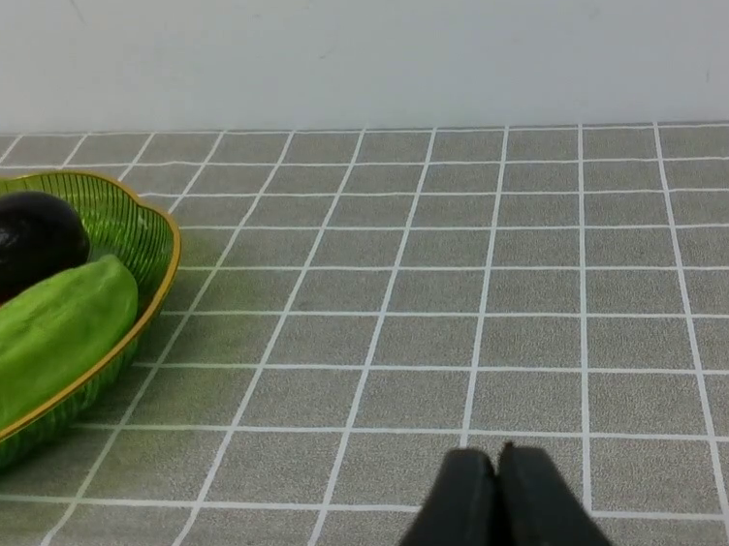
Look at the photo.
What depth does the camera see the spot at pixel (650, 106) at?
Approximately 20.4 inches.
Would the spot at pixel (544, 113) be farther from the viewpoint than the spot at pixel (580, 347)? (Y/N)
Y.
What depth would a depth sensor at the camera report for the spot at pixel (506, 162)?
Approximately 20.1 inches.
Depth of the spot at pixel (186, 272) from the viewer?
Approximately 18.3 inches.
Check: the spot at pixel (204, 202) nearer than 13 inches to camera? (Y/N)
N.
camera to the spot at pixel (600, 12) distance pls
Approximately 19.3 inches.
